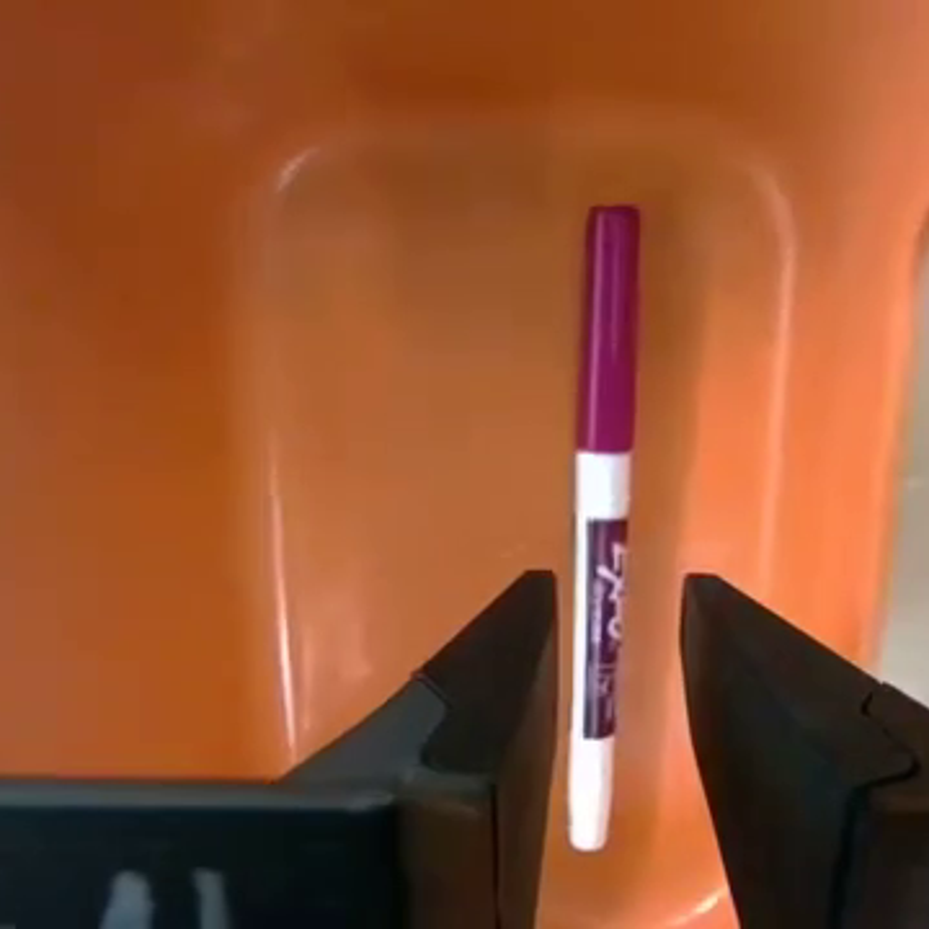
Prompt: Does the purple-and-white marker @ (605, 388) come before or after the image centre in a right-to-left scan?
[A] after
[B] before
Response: [B] before

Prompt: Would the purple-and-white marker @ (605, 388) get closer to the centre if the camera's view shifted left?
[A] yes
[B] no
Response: [B] no

